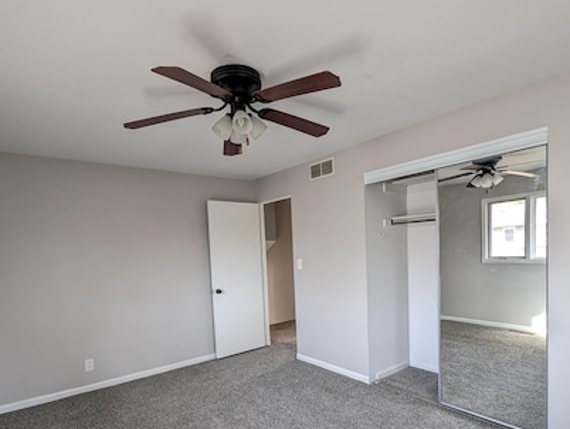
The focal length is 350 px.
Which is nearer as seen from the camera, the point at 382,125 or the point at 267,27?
the point at 267,27

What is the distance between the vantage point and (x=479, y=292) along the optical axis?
118 inches

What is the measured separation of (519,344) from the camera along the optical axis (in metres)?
2.72

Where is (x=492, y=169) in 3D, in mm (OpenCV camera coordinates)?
(1592, -321, 2744)

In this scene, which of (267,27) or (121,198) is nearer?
(267,27)

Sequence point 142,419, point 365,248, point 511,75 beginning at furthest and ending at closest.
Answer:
1. point 365,248
2. point 142,419
3. point 511,75

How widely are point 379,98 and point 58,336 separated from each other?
3.65m

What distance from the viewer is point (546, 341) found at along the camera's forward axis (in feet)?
7.41

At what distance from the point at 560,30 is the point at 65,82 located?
269 centimetres

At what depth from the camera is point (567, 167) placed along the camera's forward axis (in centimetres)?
224

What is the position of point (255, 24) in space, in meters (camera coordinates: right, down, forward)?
(-0.13, -0.85, 1.77)

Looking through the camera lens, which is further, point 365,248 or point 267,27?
point 365,248

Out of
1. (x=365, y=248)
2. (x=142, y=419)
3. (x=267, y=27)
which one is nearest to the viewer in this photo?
(x=267, y=27)

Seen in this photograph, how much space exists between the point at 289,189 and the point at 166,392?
2.65 m

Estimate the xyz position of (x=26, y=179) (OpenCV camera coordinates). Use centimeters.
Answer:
(-245, -30, 350)

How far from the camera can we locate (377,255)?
3.58 m

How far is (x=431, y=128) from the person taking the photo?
3004mm

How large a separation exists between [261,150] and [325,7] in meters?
2.03

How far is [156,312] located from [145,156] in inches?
68.9

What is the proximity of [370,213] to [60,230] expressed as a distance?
10.2 ft

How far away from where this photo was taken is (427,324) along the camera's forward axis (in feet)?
12.0

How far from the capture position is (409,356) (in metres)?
3.77

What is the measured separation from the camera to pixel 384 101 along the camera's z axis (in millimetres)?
2632
